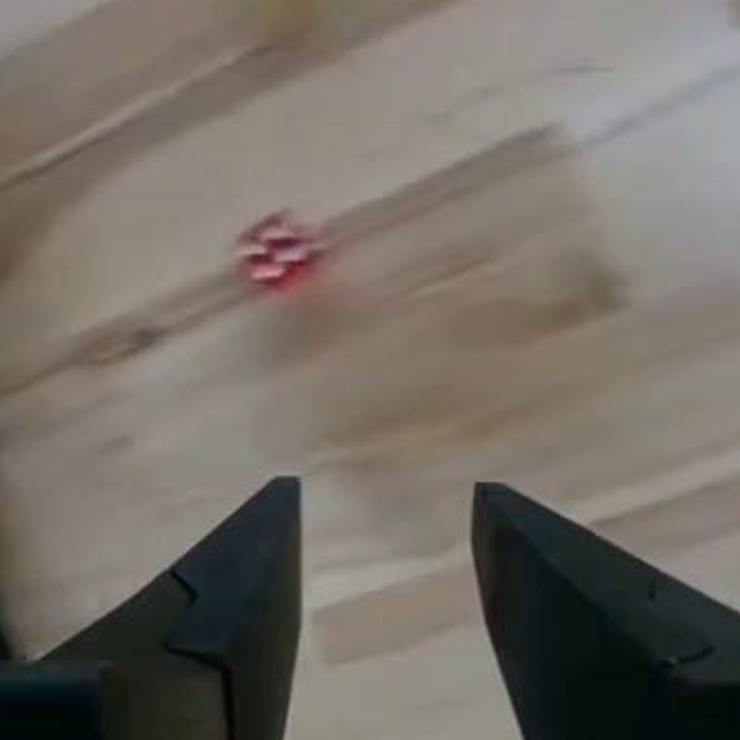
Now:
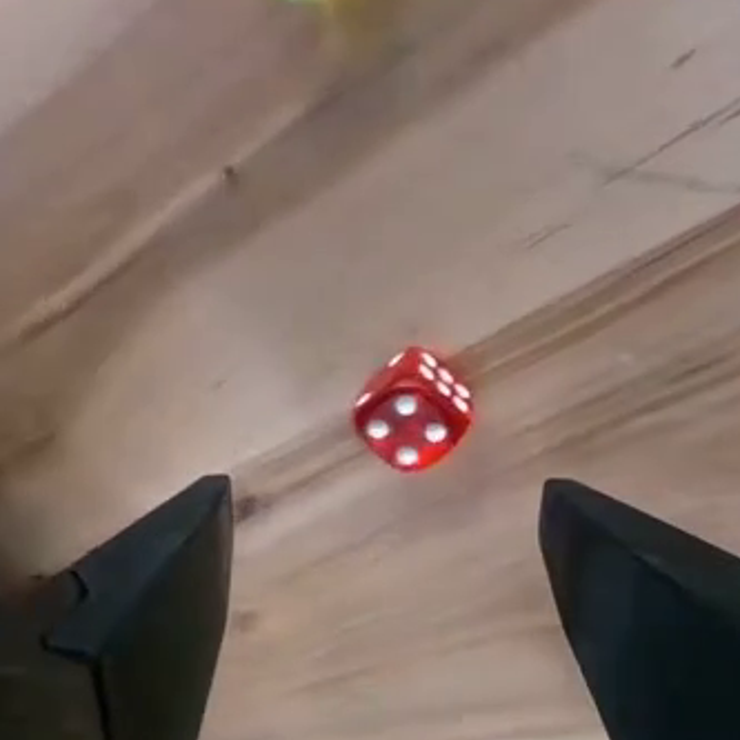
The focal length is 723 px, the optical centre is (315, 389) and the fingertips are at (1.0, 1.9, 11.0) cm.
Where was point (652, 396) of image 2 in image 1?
[435, 272]
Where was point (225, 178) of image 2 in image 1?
[185, 88]
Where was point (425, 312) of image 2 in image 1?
[299, 195]
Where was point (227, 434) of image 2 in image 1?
[144, 276]
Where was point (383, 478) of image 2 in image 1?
[254, 317]
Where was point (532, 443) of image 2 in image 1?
[360, 297]
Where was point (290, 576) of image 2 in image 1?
[166, 403]
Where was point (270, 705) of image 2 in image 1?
[126, 531]
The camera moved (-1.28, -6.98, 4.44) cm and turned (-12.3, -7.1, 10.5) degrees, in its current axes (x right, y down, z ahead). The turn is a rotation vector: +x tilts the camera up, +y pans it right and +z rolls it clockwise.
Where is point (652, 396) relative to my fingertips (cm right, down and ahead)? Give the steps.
In image 1: (435, 272)
Lens distortion: small
Corrected for the turn = (435, 272) rotated by (12.3, 7.1, -10.5) degrees = (499, 68)
Parallax in y = 68 - 396 = -328 px
Pixels from centre = 68 - 389 = -321 px
Depth = (focal length · move down - pixels from centre · move ahead) / parallax = (723 · (-6.98) - (-321) · 4.44) / (-328) = (-5046.54 - (-1425.24)) / (-328) = -3621.3 / (-328) = 11.0 cm
Right of the camera = (x - centre x) · depth / focal length = (652 - 315) · 11.0 / 723 = 5.1 cm
Down from the camera = (y - centre y) · depth / focal length = (396 - 389) · 11.0 / 723 = 0.1 cm
Offset = (right, down, depth) - fingertips = (5.1, 0.1, 11.0) - (1.0, 1.9, 11.0) = (4.1, -1.8, 0.0) cm
Would the fingertips close on that exact spot? maybe
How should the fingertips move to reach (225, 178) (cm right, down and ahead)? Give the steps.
In image 1: (185, 88)
Lens distortion: small
Corrected for the turn = (185, 88) rotated by (12.3, 7.1, -10.5) degrees = (193, -81)
Parallax in y = -81 - 178 = -259 px
Pixels from centre = -81 - 389 = -470 px
Depth = (focal length · move down - pixels from centre · move ahead) / parallax = (723 · (-6.98) - (-470) · 4.44) / (-259) = (-5046.54 - (-2086.8)) / (-259) = -2959.74 / (-259) = 11.4 cm
Right of the camera = (x - centre x) · depth / focal length = (225 - 315) · 11.4 / 723 = -1.4 cm
Down from the camera = (y - centre y) · depth / focal length = (178 - 389) · 11.4 / 723 = -3.3 cm
Offset = (right, down, depth) - fingertips = (-1.4, -3.3, 11.4) - (1.0, 1.9, 11.0) = (-2.4, -5.2, 0.4) cm
Would the fingertips close on that exact spot? no
